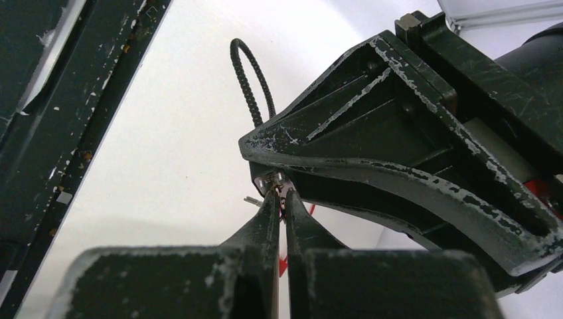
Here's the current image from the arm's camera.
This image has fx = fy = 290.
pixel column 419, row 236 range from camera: 0.13 m
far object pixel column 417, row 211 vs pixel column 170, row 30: pixel column 170, row 30
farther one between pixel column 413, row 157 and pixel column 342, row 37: pixel column 342, row 37
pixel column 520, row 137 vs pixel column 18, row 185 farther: pixel column 18, row 185
